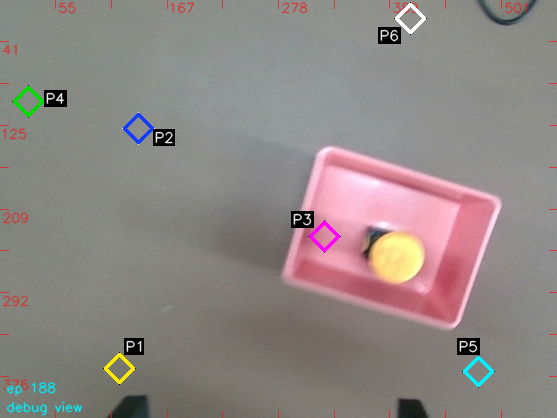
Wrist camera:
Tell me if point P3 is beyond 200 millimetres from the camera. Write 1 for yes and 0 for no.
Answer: 1
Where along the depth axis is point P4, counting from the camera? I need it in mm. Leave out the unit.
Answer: 444
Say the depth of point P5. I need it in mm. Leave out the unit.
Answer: 430
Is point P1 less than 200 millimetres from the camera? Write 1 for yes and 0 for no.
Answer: 0
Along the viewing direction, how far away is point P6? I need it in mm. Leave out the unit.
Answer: 412
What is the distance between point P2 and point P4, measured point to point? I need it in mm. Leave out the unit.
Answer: 102
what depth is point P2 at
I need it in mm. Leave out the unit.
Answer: 438
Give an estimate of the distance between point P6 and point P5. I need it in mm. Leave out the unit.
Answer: 330
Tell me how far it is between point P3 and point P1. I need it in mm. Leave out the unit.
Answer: 237
